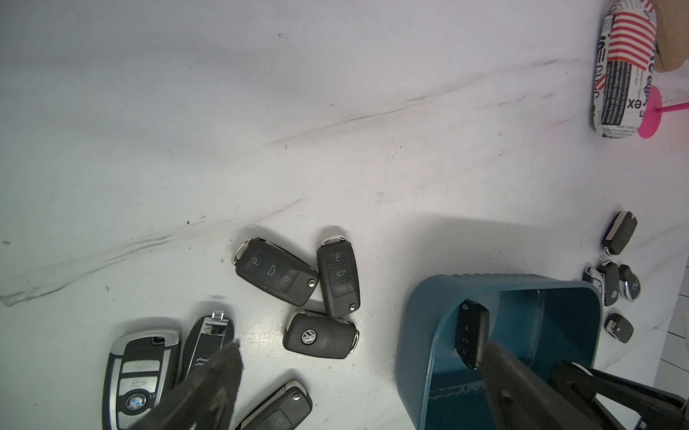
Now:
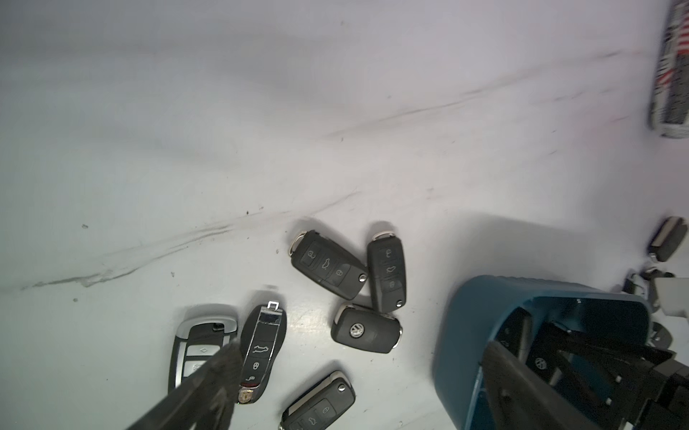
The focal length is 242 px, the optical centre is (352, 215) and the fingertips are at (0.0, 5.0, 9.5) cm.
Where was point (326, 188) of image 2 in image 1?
[272, 195]
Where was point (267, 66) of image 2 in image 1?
[203, 78]
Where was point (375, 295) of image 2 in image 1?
[327, 300]
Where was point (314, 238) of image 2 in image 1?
[259, 245]
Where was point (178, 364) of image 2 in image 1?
[113, 383]
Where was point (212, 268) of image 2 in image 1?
[152, 280]
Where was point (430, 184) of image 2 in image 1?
[380, 187]
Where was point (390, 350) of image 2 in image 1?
[347, 355]
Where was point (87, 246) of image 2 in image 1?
[9, 263]
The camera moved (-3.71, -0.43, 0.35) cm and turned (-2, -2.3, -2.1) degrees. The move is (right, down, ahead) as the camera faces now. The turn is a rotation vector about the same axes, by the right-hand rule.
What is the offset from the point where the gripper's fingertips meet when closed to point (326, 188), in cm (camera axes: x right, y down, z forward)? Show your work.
In image 1: (272, 195)
Lens distortion: small
With the camera's turn undone = (272, 195) rotated by (2, 2.3, 2.1) degrees = (283, 184)
Parallax in x = 283 - 326 = -43 px
Pixels from centre = 283 - 352 = -69 px
Depth = (focal length * move right - pixels from centre * move ahead) / parallax = (242 * (-3.71) - (-69) * 0.35) / (-43) = (-897.82 - (-24.15)) / (-43) = -873.67 / (-43) = 20.3 cm
Right of the camera ≈ -2.1 cm
Down from the camera ≈ -2.1 cm
From the fingertips = (right, down, depth) - fingertips = (-2.1, -2.1, 20.3) - (0.0, 5.0, 9.5) = (-2.1, -7.1, 10.8) cm
Is that point where the fingertips would close? no
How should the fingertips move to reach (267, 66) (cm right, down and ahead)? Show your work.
In image 1: (203, 78)
Lens distortion: small
With the camera's turn undone = (203, 78) rotated by (2, 2.3, 2.1) degrees = (218, 65)
Parallax in x = 218 - 267 = -49 px
Pixels from centre = 218 - 352 = -134 px
Depth = (focal length * move right - pixels from centre * move ahead) / parallax = (242 * (-3.71) - (-134) * 0.35) / (-49) = (-897.82 - (-46.9)) / (-49) = -850.92 / (-49) = 17.4 cm
Right of the camera ≈ -6.1 cm
Down from the camera ≈ -10.0 cm
From the fingertips = (right, down, depth) - fingertips = (-6.1, -10.0, 17.4) - (0.0, 5.0, 9.5) = (-6.1, -15.0, 7.9) cm
Is that point where the fingertips would close? no
